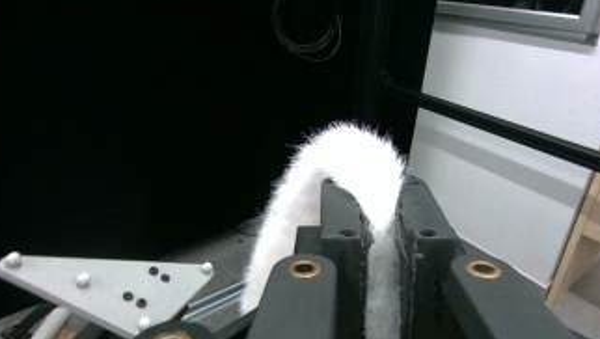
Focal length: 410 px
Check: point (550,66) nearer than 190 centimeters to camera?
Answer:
yes
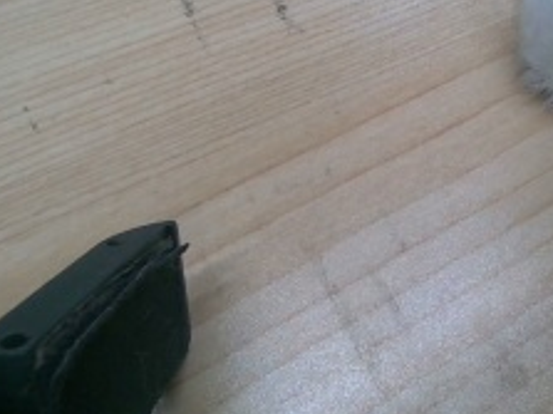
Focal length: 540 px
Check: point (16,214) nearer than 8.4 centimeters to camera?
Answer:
no
